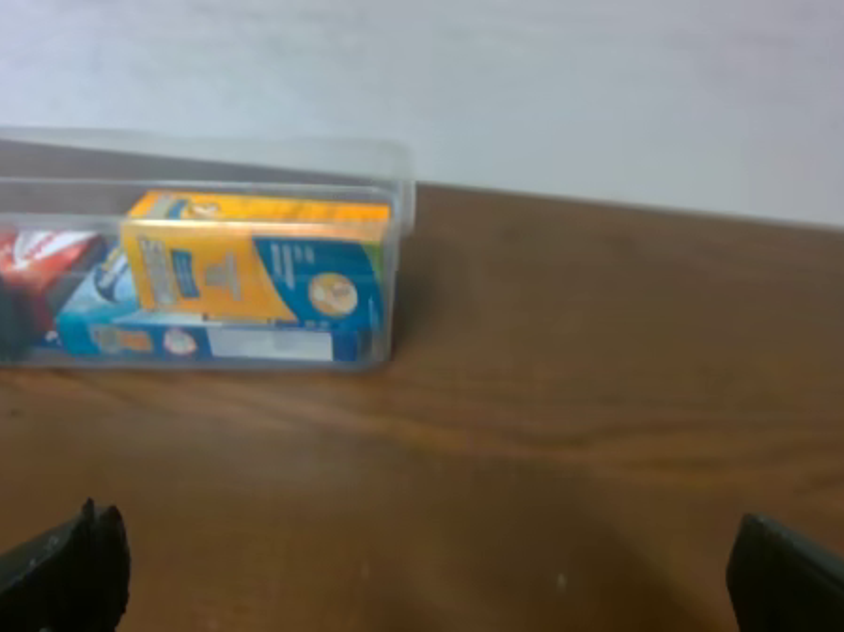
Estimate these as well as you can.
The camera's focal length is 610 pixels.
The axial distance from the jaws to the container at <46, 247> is 0.222 m.
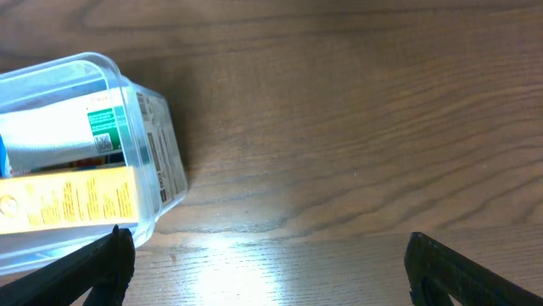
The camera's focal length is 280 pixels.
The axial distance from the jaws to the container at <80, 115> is 0.112 m.
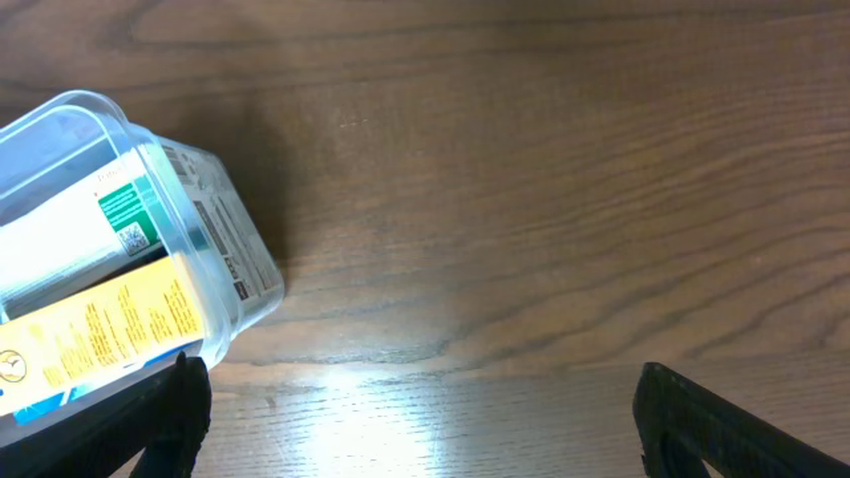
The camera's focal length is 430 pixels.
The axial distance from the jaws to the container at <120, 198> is 0.109 m.
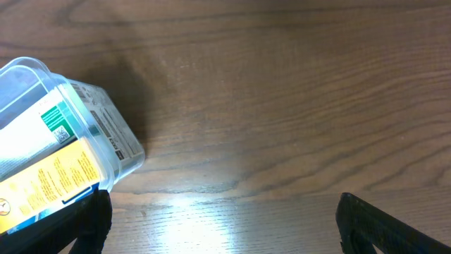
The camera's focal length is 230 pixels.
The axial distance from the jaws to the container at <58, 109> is 0.110 m.
